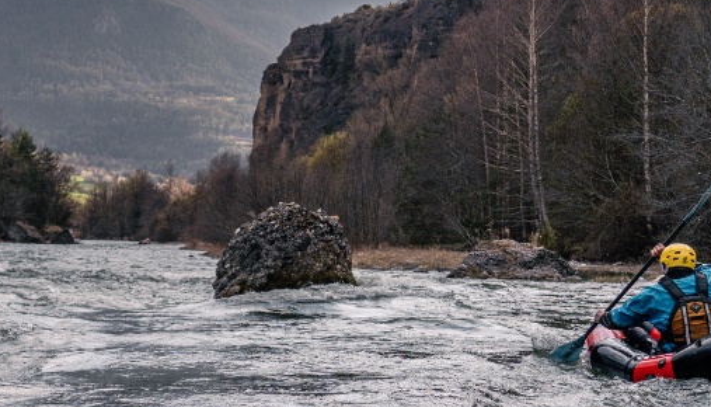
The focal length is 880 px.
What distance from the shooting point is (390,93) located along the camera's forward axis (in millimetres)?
69973

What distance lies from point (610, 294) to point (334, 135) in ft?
181

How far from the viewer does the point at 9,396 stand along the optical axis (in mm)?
6624

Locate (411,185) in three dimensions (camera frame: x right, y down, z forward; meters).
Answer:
(2.58, -0.90, 42.41)

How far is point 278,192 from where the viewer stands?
5689cm

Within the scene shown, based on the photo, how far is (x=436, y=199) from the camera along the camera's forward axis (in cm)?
4094

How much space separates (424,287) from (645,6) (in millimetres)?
13652

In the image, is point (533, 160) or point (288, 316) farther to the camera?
point (533, 160)

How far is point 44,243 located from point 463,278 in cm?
6105

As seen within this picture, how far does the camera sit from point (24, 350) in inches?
356

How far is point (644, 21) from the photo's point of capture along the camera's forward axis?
1080 inches

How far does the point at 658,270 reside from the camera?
935 inches

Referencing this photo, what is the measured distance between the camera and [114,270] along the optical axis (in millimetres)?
27446

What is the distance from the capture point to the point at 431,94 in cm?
5364

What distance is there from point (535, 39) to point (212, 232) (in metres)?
40.1

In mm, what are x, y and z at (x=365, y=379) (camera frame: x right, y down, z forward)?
(62, 1491, 7773)

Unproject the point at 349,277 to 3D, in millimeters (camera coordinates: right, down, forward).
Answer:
(-151, 1422, 17644)

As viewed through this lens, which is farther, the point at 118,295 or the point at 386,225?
the point at 386,225

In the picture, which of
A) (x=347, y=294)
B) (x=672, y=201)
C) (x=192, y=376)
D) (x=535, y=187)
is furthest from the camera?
(x=535, y=187)

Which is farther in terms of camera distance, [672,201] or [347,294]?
[672,201]

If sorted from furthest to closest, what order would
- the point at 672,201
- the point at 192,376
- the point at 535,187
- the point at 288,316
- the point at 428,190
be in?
the point at 428,190 > the point at 535,187 > the point at 672,201 > the point at 288,316 > the point at 192,376

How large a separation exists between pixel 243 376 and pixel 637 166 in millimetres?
24152

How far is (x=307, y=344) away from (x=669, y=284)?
3.85 metres
